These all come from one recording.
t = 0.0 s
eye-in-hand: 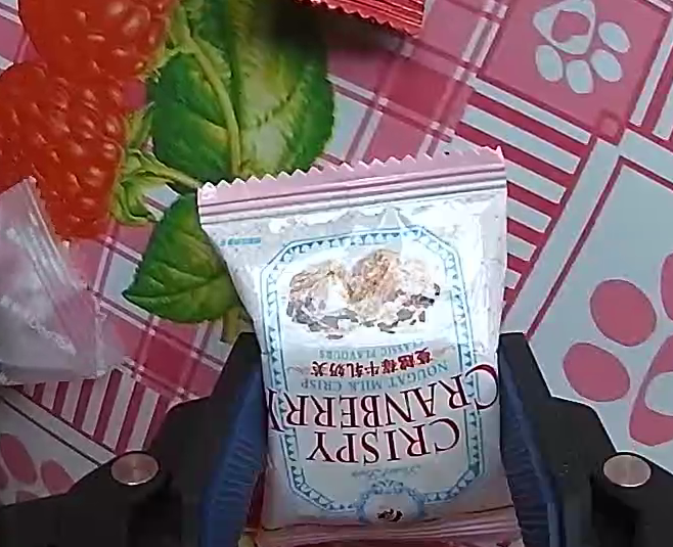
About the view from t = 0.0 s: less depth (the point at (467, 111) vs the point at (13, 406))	point at (467, 111)
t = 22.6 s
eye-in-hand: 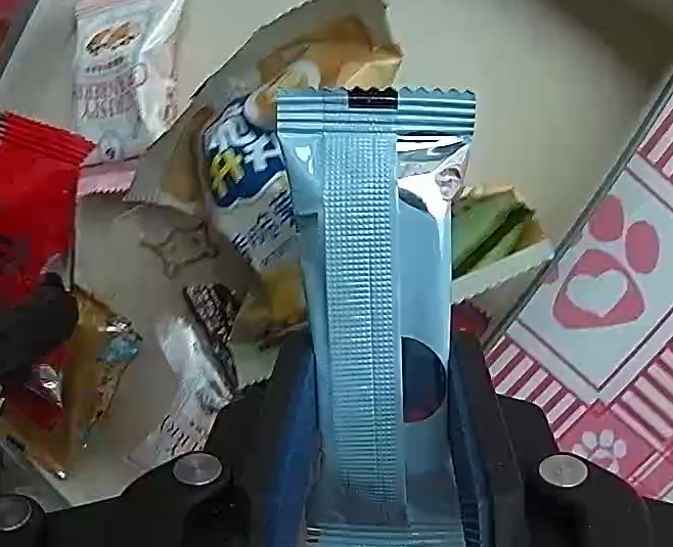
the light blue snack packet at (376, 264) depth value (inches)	4.3
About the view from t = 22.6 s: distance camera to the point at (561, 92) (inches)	7.6
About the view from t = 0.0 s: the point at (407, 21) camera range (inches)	4.2
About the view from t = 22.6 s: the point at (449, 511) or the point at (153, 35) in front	point at (449, 511)
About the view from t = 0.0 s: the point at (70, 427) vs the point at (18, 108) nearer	point at (18, 108)
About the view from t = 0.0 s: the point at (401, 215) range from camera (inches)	4.2
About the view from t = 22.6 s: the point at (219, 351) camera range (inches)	8.7
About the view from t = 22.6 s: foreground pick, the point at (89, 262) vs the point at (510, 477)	point at (510, 477)
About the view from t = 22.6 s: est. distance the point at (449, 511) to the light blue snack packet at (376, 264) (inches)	1.9
